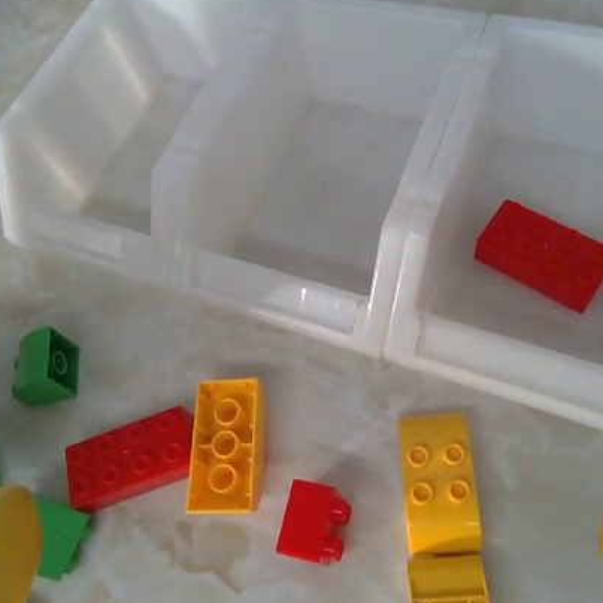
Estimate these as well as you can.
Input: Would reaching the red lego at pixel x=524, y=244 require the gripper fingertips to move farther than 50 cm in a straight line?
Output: No
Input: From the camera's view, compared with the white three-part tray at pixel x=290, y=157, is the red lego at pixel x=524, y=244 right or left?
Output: right
